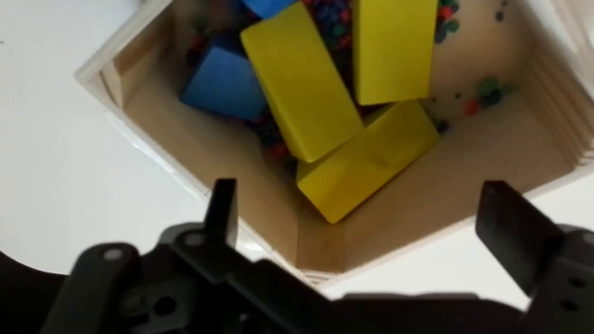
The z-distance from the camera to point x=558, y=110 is 177 mm.
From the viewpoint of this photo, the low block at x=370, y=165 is 228 mm away.
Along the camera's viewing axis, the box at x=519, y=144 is 189 mm out.
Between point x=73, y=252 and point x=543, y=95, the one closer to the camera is point x=543, y=95.
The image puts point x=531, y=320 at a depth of 82 mm.
